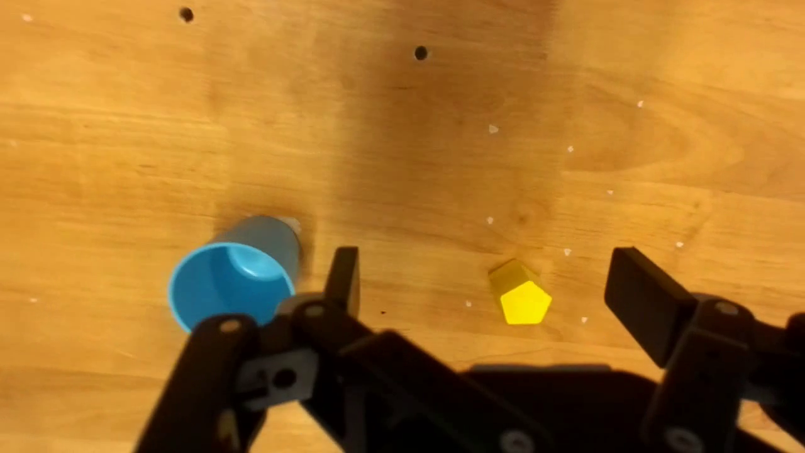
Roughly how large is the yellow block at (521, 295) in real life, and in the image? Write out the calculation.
Actual size: about 5.4 cm
Endpoints: (505, 263), (536, 323)
Size in the image = sqrt((536 - 505)^2 + (323 - 263)^2) = 68 px
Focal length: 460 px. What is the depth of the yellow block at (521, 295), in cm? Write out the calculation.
Distance from the camera = focal length * actual size / size in the image = 460 * 5.4 / 68 = 36.5 cm
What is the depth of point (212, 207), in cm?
36.5
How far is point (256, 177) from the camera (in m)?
0.358
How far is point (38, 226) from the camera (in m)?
0.364
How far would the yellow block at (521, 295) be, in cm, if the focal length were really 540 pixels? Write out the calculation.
Distance from the camera = focal length * actual size / size in the image = 540 * 5.4 / 68 = 42.9 cm
